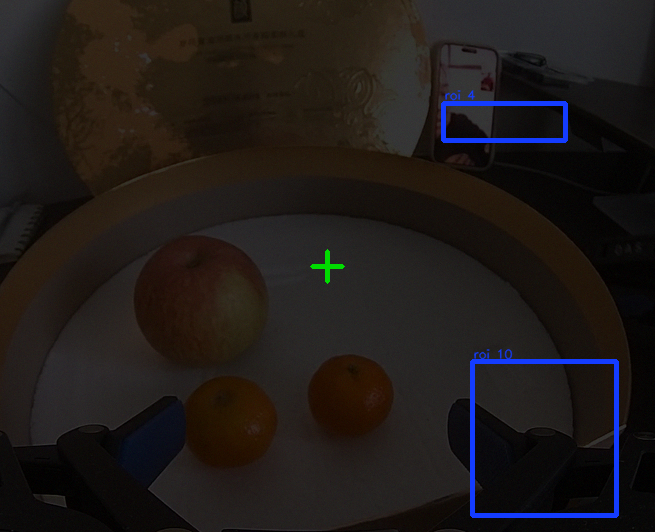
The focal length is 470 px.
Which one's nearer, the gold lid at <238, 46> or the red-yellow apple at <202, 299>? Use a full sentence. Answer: Of the gold lid at <238, 46> and the red-yellow apple at <202, 299>, the one in front from the camera's view is the red-yellow apple.
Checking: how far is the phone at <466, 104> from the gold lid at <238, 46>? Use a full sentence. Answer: The segment joining the phone at <466, 104> and the gold lid at <238, 46> has a length of 0.292 meters.
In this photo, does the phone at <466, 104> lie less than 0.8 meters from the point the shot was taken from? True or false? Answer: true
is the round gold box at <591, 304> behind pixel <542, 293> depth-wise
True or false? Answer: false
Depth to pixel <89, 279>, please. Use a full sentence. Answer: The camera depth at pixel <89, 279> is 0.324 meters.
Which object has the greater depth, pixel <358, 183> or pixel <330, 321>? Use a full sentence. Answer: From the camera's viewpoint, the farther of pixel <358, 183> and pixel <330, 321> is pixel <358, 183>.
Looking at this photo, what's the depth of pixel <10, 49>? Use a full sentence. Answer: Seen from the camera, pixel <10, 49> lies at a depth of 0.383 meters.
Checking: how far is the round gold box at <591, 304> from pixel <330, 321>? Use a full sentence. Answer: A string stretched from the round gold box at <591, 304> to pixel <330, 321> would measure 0.169 meters.
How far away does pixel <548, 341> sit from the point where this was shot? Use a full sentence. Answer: From where the picture was taken, pixel <548, 341> is about 0.295 meters away.
